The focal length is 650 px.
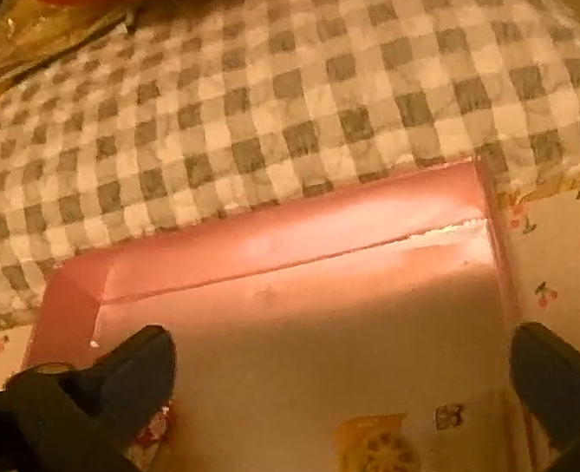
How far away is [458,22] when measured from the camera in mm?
334

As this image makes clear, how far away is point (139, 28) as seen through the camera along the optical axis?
0.48 meters

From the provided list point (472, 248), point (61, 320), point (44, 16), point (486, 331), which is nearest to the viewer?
point (486, 331)

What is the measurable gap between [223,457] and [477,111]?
0.22 m

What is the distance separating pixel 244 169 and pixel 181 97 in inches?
2.69

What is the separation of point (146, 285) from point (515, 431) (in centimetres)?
23.0

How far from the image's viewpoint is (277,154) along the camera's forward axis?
0.35 meters

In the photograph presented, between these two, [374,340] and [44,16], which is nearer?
[374,340]

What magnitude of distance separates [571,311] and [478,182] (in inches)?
3.08

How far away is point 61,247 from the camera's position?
0.39 metres

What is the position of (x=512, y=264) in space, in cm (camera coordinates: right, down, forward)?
(10.3, 1.4, 28.9)

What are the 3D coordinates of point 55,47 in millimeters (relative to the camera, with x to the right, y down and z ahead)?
(-198, -153, 500)

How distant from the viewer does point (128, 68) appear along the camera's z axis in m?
0.43

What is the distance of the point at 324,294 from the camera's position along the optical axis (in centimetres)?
33.9

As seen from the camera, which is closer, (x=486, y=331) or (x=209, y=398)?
(x=486, y=331)

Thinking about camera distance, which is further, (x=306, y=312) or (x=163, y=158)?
(x=163, y=158)

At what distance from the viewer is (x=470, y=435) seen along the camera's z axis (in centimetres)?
24.7

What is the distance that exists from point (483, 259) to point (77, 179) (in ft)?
0.81

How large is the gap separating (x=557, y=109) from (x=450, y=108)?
0.06 m

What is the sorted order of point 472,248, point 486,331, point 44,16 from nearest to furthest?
point 486,331 < point 472,248 < point 44,16

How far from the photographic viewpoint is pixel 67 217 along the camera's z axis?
39.2 centimetres

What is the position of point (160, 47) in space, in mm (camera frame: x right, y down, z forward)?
(-92, -130, 434)

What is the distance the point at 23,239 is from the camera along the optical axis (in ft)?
1.32
